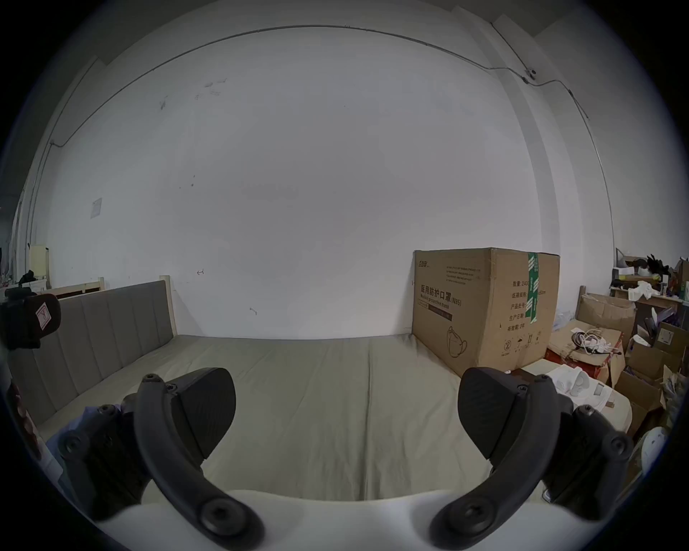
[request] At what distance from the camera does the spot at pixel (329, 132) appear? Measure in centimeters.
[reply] About 102.4 centimeters
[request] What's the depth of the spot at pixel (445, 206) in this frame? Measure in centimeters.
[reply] About 113.8 centimeters
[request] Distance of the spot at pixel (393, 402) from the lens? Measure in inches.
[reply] About 21.7 inches
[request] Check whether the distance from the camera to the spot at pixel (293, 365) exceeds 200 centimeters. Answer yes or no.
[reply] No
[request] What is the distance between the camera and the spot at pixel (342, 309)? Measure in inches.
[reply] About 44.2 inches
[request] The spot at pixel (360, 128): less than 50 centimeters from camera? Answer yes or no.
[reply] No
